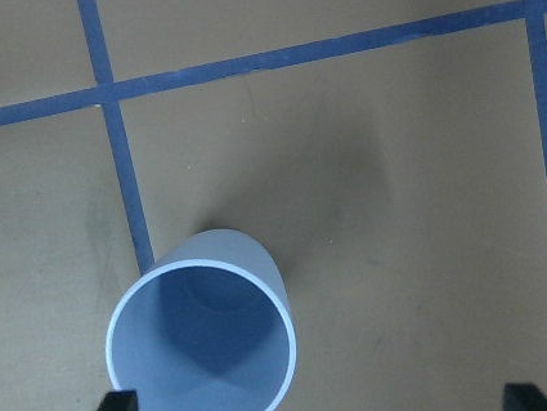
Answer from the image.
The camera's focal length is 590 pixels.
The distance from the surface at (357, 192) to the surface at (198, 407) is 14.2 centimeters.
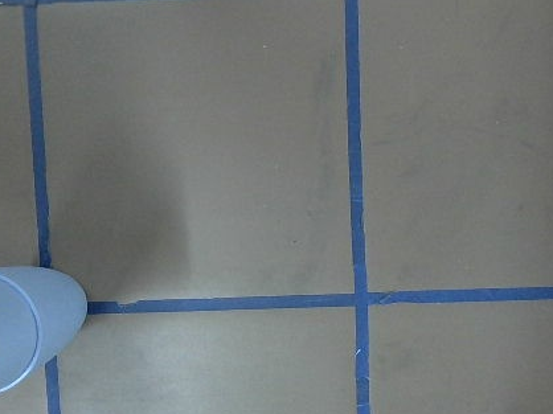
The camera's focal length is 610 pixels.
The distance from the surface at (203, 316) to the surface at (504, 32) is 31.5 centimeters.
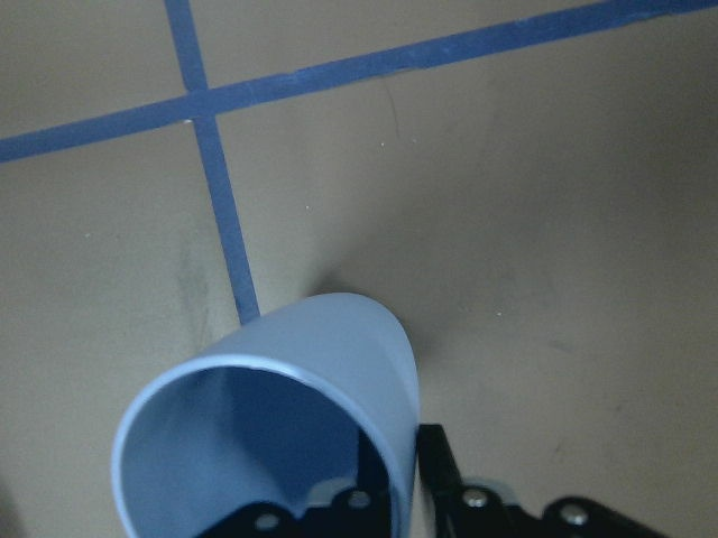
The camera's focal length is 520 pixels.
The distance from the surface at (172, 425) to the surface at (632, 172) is 18.4 centimeters.
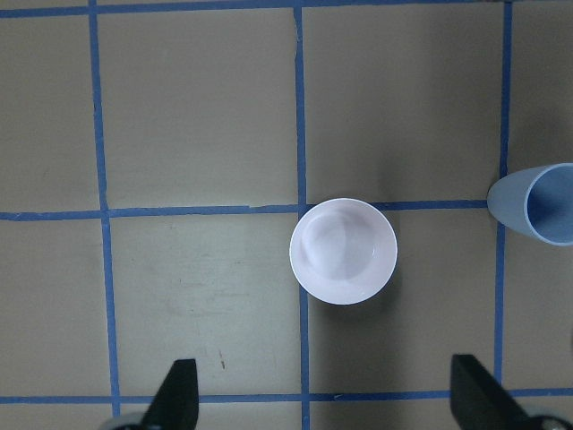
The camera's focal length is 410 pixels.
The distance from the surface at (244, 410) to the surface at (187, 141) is 34.3 centimeters.
